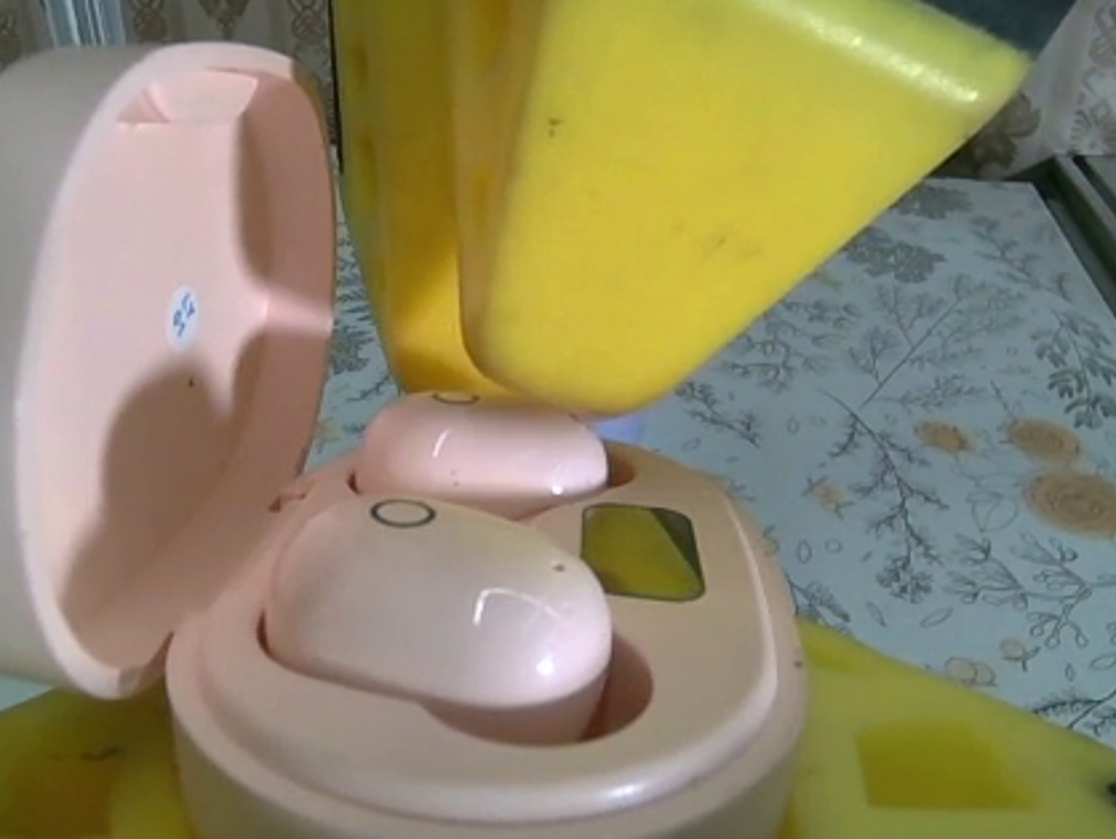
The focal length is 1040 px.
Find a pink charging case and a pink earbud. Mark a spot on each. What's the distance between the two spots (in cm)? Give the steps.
Pink charging case: pixel (126, 575), depth ≈ 6.8 cm
Pink earbud: pixel (447, 607), depth ≈ 5.7 cm
Difference in the image plane ≈ 2.1 cm
Depth difference = 6.8 − 5.7 = 1.1 cm
Straight-line distance = √(difference in the image plane² + depth difference²) = √(2.1² + 1.1²) = 2.4 cm
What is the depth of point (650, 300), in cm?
7.5
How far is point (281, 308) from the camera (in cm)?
9.9
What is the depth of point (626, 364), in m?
0.078
